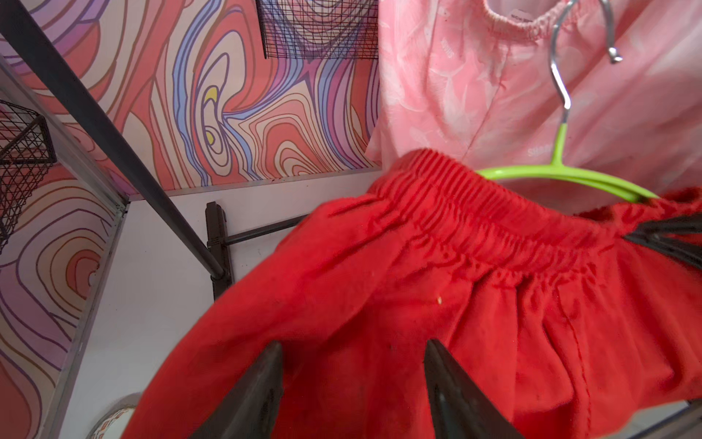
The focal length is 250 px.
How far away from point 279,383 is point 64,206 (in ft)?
2.346

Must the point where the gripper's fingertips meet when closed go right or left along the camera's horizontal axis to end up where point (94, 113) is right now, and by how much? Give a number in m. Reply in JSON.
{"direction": "left", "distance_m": 0.248}

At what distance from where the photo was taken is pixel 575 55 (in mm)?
256

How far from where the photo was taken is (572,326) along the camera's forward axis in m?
0.129

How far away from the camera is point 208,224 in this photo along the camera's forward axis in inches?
22.85

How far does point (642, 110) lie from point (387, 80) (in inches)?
10.69

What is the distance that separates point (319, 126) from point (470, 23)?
0.436 metres

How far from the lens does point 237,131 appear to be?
618 mm

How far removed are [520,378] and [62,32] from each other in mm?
730

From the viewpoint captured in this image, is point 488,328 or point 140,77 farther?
point 140,77

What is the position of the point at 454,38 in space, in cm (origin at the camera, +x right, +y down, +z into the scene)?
(13.4, -21.9, 32.2)

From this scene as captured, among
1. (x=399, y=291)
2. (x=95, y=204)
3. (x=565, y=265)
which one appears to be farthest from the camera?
(x=95, y=204)

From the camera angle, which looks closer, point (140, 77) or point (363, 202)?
point (363, 202)

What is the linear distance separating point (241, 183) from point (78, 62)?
1.214 feet

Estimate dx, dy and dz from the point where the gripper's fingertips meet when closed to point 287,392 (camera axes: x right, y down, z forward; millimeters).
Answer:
(-26, 16, 3)

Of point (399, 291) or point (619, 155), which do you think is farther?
point (619, 155)

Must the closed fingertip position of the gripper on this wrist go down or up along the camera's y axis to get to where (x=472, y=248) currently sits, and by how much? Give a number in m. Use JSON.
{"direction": "up", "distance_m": 0.036}

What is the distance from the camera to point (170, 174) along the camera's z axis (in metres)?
0.647

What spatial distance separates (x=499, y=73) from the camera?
0.322 meters

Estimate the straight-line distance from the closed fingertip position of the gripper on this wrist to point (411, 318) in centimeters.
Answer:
2.8

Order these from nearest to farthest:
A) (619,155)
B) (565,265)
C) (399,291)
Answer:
(399,291) < (565,265) < (619,155)

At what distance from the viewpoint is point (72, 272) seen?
0.509 m

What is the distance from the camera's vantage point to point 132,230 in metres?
0.589

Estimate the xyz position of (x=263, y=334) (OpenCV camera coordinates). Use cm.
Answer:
(-3.3, 4.1, 9.0)

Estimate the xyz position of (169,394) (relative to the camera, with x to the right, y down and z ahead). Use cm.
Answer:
(-6.1, 5.6, 8.2)

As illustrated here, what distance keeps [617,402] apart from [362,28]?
62.9 centimetres

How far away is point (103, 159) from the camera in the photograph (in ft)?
1.877
